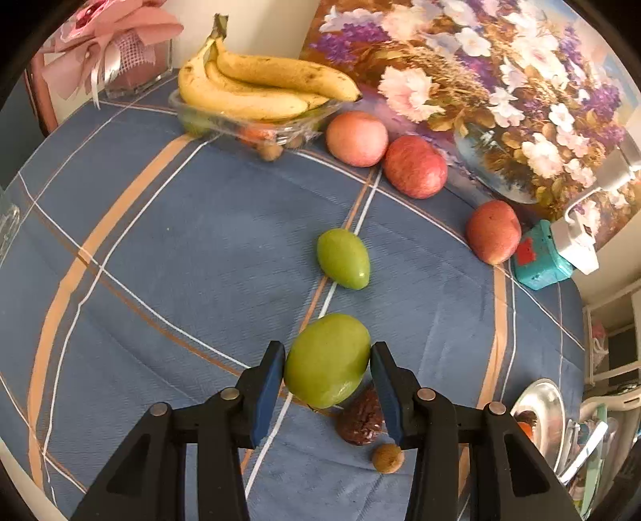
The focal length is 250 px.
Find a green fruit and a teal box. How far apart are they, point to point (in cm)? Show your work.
Green fruit: pixel (328, 359), depth ≈ 10.6 cm
Teal box: pixel (535, 250), depth ≈ 25.6 cm
Offset across the image ≈ 31.2 cm
Depth offset = 25.6 − 10.6 = 15.0 cm
Distance = √(offset across the image² + depth offset²) = √(31.2² + 15.0²) = 34.6 cm
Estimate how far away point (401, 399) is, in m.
0.072
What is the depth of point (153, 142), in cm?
21.7
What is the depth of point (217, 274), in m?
0.187
